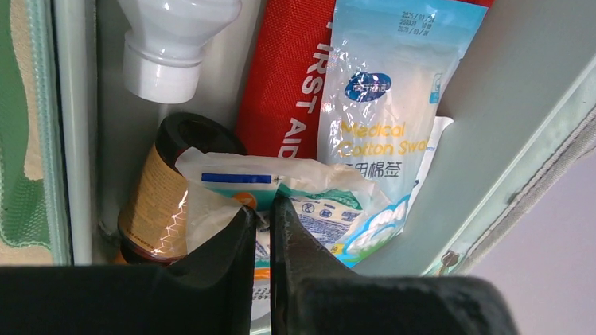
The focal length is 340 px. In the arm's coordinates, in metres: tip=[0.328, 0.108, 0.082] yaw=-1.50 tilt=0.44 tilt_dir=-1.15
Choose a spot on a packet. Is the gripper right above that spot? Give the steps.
Packet: pixel (403, 32)
Where the gripper would land: (239, 146)
Error right in the picture ≈ 0.090 m
Error up in the picture ≈ 0.050 m
Picture right, in the arm's axes = (cos(yaw), sin(yaw)) = (cos(-1.50), sin(-1.50)) = (0.071, -0.997)
Picture up, in the arm's axes = (-sin(yaw), cos(yaw)) = (0.997, 0.071)
Move = error right * picture right + error up * picture up = 0.090 * (0.071, -0.997) + 0.050 * (0.997, 0.071) = (0.056, -0.086) m
Target = tip + move = (0.328, 0.108) + (0.056, -0.086) = (0.384, 0.022) m
Distance to move = sqrt(0.056^2 + (-0.086)^2) = 0.103 m
Lined up (within 0.02 m)? 0.103 >= 0.02, so no
